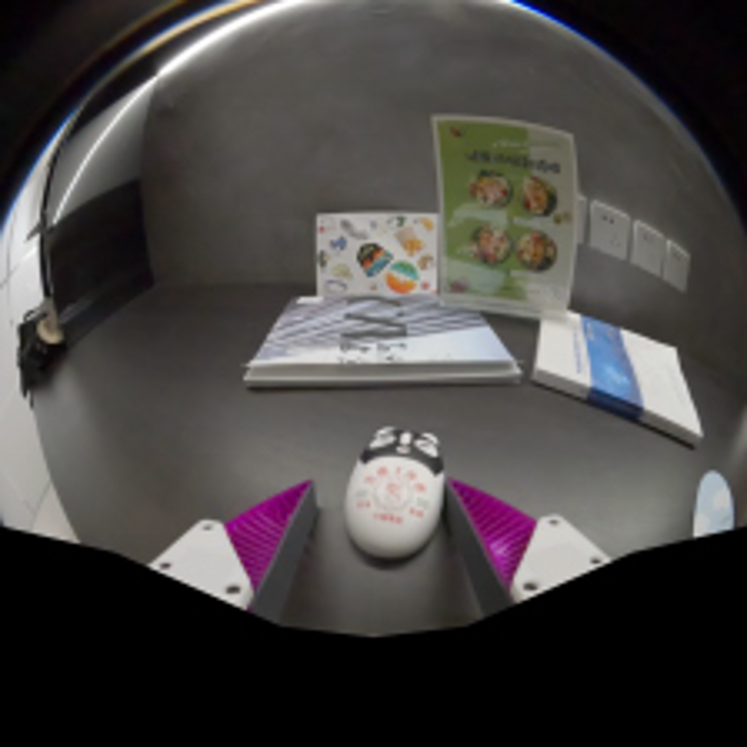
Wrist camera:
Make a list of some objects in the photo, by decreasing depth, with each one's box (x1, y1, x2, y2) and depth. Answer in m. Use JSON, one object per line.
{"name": "white book", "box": [243, 297, 520, 387], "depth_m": 0.352}
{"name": "green menu sheet", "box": [434, 117, 577, 317], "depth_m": 0.315}
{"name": "white panda computer mouse", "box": [343, 427, 444, 560], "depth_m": 0.143}

